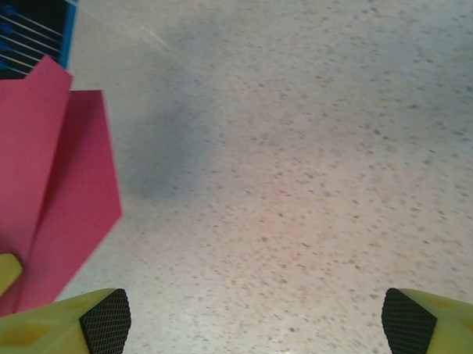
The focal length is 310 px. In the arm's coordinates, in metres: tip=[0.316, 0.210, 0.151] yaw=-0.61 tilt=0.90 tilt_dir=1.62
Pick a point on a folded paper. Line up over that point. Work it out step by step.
Folded paper: at (66, 188)
Where the gripper would land: (385, 276)
Offset right in the image ≈ -0.173 m
Offset up in the image ≈ 0.062 m
Image right, in the arm's axes = (cos(yaw), sin(yaw)) = (cos(-0.61), sin(-0.61)) = (0.820, -0.573)
Image up, in the arm's axes = (-sin(yaw), cos(yaw)) = (0.573, 0.820)
Move = offset right × image right + offset up × image up = -0.173 × (0.820, -0.573) + 0.062 × (0.573, 0.820) = (-0.106, 0.150) m
Target = tip + move = (0.316, 0.210) + (-0.106, 0.150) = (0.210, 0.360) m
Length of the move = √((-0.106)² + 0.150²) = 0.184 m
Already lined up (within 0.02 m)? 0.184 ≥ 0.02, so no
